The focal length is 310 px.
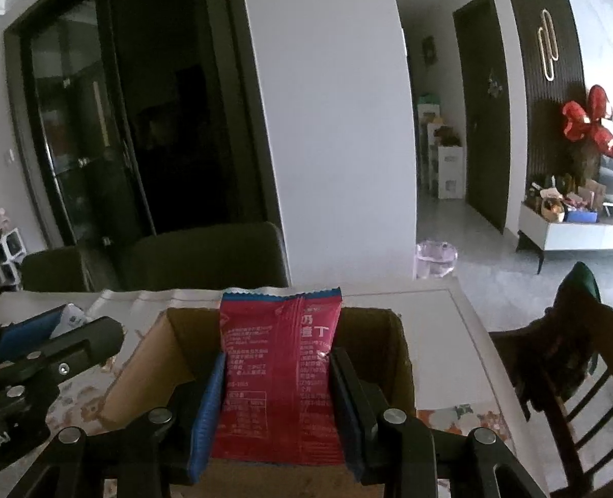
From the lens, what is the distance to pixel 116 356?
452mm

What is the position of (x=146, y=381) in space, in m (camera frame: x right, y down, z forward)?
(-0.148, 0.124, 0.248)

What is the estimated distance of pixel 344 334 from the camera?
0.924ft

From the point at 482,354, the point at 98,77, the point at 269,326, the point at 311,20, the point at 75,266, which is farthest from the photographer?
the point at 98,77

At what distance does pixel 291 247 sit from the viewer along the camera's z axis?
1.437 meters

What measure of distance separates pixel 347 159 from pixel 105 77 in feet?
4.287

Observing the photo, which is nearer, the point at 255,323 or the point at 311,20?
the point at 255,323

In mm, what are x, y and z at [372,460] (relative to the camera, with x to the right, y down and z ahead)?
(17, 49, 61)

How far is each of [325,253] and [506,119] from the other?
204.2cm

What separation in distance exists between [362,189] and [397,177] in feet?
0.525

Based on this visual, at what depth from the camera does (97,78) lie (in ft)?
3.933

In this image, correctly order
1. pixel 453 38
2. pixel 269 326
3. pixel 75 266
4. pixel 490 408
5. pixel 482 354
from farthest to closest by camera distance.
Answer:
pixel 453 38
pixel 75 266
pixel 482 354
pixel 490 408
pixel 269 326

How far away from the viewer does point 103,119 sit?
1307mm

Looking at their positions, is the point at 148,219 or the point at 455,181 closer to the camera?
the point at 148,219

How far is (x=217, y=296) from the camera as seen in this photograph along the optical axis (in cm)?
60.5

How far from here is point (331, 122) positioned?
3.890 ft

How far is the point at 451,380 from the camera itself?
354 millimetres

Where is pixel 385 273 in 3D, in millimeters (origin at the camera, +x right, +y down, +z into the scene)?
(381, 115, 1473)

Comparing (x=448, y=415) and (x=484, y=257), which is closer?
(x=448, y=415)

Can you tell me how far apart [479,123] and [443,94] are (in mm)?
904

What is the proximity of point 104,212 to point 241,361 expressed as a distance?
186.3cm

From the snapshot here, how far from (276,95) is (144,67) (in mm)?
745

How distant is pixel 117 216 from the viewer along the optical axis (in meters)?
1.555
